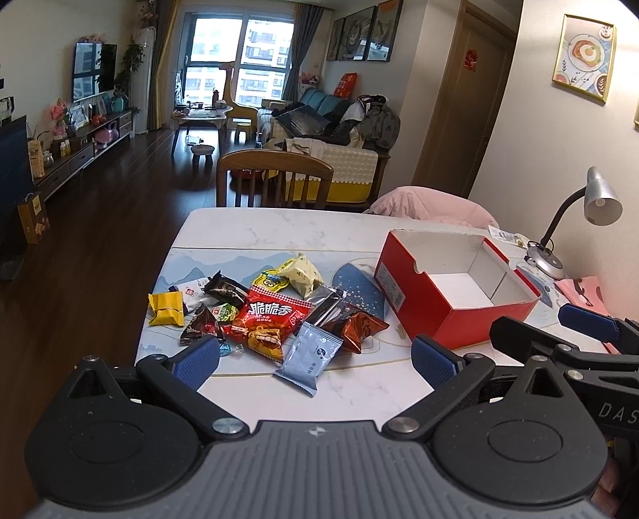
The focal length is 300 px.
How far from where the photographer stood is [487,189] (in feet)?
4.293

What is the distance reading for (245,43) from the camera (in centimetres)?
365.0

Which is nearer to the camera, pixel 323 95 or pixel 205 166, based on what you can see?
pixel 205 166

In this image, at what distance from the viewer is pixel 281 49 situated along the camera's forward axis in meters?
3.833

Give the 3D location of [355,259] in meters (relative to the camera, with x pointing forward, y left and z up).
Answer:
(0.640, -0.083, 0.014)

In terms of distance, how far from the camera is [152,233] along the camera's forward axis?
1815mm

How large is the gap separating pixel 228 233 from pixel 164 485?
2.043 feet

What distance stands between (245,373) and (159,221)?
1945mm

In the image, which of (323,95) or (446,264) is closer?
(446,264)

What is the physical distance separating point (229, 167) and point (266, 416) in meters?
0.933

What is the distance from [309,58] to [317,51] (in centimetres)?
17.9

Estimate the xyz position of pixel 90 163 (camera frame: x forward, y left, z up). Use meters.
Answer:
(2.337, 2.377, 1.078)

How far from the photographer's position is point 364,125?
211.9 cm

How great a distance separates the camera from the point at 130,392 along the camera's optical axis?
0.261 ft

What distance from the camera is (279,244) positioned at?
2.060ft

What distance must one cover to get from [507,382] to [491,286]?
0.624 metres

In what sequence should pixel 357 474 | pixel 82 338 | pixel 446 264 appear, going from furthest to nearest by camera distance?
pixel 82 338 → pixel 446 264 → pixel 357 474

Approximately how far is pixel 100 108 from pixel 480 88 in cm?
430.8

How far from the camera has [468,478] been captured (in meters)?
0.039

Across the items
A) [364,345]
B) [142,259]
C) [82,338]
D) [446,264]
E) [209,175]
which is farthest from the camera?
[209,175]

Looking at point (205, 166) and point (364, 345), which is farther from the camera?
point (205, 166)

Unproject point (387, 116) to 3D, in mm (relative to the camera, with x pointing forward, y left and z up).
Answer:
(2071, -549, 1157)

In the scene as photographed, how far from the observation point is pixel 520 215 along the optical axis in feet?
3.672
